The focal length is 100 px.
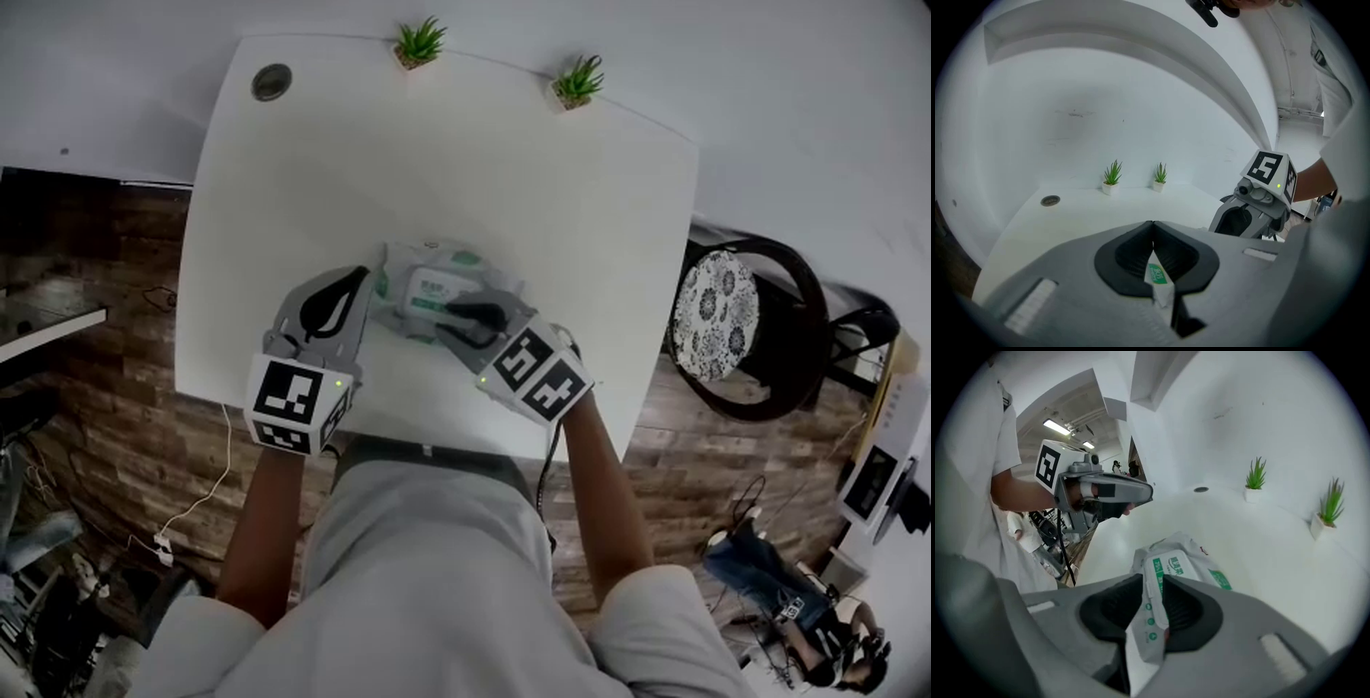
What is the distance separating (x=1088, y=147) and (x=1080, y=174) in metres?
0.115

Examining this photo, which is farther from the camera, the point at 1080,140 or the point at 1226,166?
the point at 1226,166

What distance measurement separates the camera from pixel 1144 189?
46.8cm

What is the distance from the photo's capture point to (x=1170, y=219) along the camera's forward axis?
1.011 feet

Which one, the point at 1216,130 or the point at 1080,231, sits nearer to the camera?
the point at 1080,231

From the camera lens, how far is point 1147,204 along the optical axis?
1.206 feet

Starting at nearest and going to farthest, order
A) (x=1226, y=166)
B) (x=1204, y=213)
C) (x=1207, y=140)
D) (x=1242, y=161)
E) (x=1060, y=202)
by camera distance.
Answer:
(x=1060, y=202) → (x=1204, y=213) → (x=1207, y=140) → (x=1226, y=166) → (x=1242, y=161)

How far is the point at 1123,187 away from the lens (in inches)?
17.64

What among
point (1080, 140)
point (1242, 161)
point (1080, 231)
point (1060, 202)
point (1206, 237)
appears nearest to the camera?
point (1206, 237)

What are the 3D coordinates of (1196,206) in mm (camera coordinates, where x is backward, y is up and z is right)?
(-408, -149, 191)

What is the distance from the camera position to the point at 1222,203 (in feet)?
1.498

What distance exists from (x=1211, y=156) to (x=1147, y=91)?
0.576 meters

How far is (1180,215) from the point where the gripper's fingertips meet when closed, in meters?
0.262

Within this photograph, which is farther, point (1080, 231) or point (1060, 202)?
point (1060, 202)

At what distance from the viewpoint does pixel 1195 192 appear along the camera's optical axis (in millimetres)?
542

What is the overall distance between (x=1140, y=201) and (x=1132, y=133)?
0.890 feet

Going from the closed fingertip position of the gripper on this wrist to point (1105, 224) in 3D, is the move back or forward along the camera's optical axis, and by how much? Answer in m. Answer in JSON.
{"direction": "forward", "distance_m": 0.129}

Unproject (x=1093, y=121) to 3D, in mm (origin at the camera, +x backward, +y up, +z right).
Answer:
(-324, 188, -218)

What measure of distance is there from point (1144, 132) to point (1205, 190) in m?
0.645

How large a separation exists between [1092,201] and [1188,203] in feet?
1.246

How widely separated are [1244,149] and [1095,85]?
1.458 m

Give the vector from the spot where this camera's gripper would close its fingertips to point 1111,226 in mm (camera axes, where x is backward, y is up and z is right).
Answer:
(-128, -90, -113)

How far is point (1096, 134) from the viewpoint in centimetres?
34.3

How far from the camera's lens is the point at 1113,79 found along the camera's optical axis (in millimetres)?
302

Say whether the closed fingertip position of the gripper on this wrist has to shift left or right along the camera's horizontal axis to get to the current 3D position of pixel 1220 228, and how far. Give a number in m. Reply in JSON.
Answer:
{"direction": "right", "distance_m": 0.114}

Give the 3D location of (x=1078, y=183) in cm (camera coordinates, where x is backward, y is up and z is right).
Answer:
(-35.9, -4.9, -29.9)

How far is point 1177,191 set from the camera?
20.25 inches
